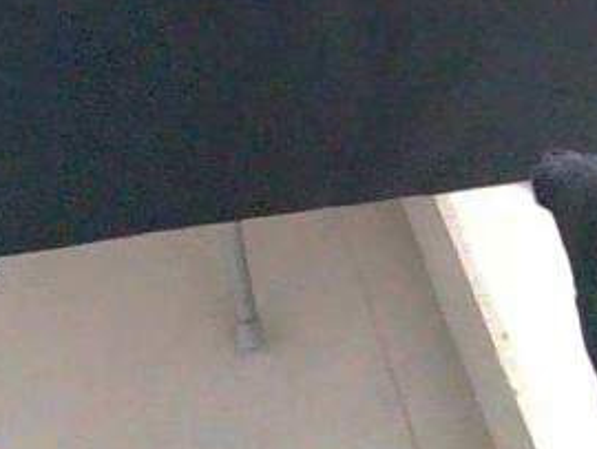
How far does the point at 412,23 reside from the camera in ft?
0.854

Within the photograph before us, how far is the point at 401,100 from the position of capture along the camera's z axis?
28.3cm

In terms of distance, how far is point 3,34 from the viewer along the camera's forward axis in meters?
0.224

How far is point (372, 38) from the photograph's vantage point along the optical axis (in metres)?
0.260

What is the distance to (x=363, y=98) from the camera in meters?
0.278
